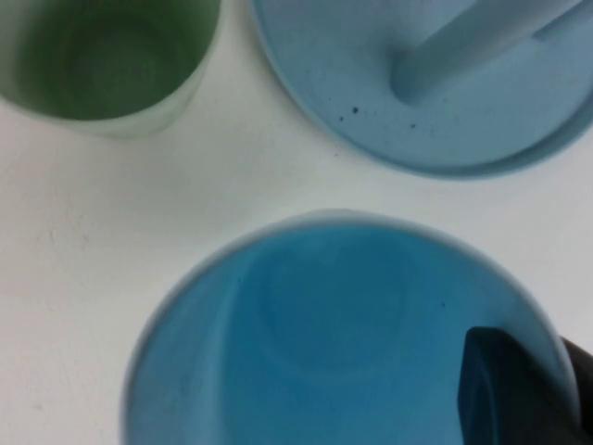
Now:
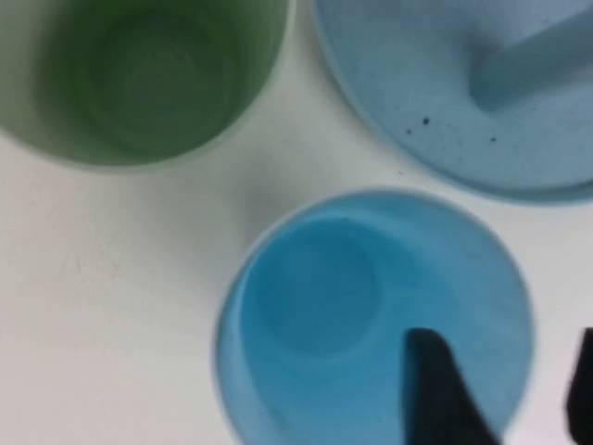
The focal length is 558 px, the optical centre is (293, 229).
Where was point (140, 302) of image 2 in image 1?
[107, 270]
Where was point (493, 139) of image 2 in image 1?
[413, 126]
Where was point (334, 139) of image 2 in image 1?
[277, 126]
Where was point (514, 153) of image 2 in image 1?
[431, 137]
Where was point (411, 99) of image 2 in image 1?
[343, 92]
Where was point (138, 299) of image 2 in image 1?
[106, 267]
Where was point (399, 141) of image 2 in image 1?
[333, 127]
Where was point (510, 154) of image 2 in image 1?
[428, 138]
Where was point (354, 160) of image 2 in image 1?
[295, 144]
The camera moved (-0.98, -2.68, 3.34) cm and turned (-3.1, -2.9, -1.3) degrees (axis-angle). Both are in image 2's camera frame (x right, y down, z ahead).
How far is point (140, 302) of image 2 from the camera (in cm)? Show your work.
Same point in image 1: (107, 270)
Lens distortion: small
With the camera's turn undone = (107, 270) rotated by (3.1, 2.9, 1.3) degrees = (138, 236)
Disparity in y = 236 - 302 = -66 px
Pixels from centre = 236 - 229 = 7 px
Depth = (focal length * move down - pixels from centre * move ahead) / disparity = (558 * (-2.68) - 7 * 3.34) / (-66) = (-1495.44 - 23.38) / (-66) = -1518.82 / (-66) = 23.0 cm
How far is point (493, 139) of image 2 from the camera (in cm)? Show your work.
Same point in image 1: (413, 126)
Lens distortion: small
With the camera's turn undone = (413, 126) rotated by (3.1, 2.9, 1.3) degrees = (447, 96)
Disparity in x = 447 - 493 = -46 px
Pixels from centre = 447 - 293 = 154 px
Depth = (focal length * move right - pixels from centre * move ahead) / disparity = (558 * (-0.98) - 154 * 3.34) / (-46) = (-546.84 - 514.36) / (-46) = -1061.2 / (-46) = 23.1 cm
